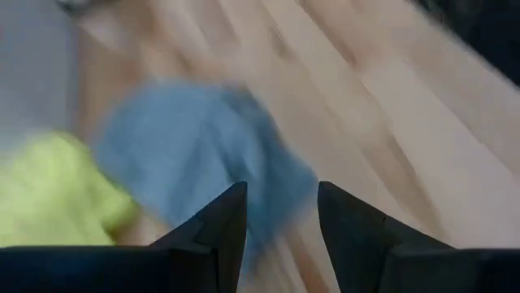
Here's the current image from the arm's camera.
* **fingertip advance needed to reach the grey garment near 188,142 (meters):** 0.13
* **sideways offset of the grey garment near 188,142 from fingertips (meters; use signs: + is right):** -0.08
* **the cloth near 63,207 vertical displacement from TCP boresight, wrist camera (meters; count up as positive):** -0.08
* **the cloth near 63,207 lateral offset from jaws (meters; positive means right):** -0.20
* **fingertip approach distance the cloth near 63,207 (meters):** 0.12
